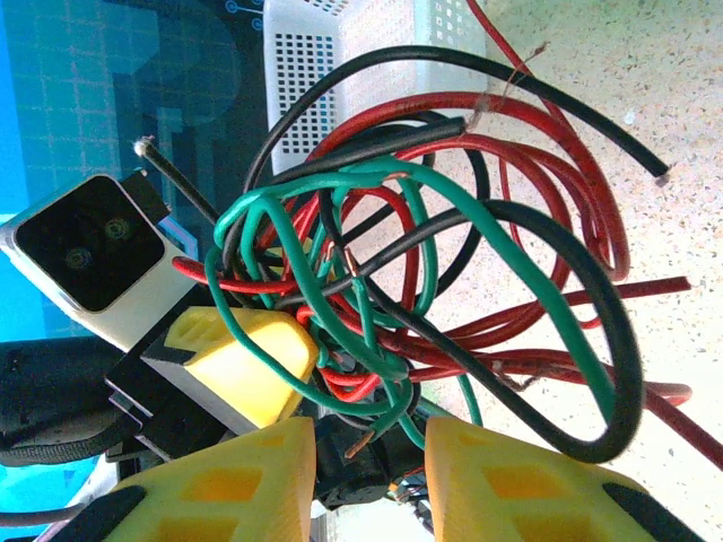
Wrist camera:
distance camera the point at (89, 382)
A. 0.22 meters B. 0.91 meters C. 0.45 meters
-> A. 0.22 meters
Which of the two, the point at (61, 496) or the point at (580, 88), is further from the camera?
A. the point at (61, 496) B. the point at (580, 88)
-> A. the point at (61, 496)
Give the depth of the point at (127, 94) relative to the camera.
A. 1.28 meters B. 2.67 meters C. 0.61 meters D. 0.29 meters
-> C. 0.61 meters
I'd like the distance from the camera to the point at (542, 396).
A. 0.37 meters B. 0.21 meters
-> A. 0.37 meters
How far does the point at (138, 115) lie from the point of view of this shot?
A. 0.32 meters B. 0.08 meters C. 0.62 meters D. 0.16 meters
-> C. 0.62 meters
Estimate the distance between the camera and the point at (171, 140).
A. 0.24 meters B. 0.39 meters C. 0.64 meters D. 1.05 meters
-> C. 0.64 meters
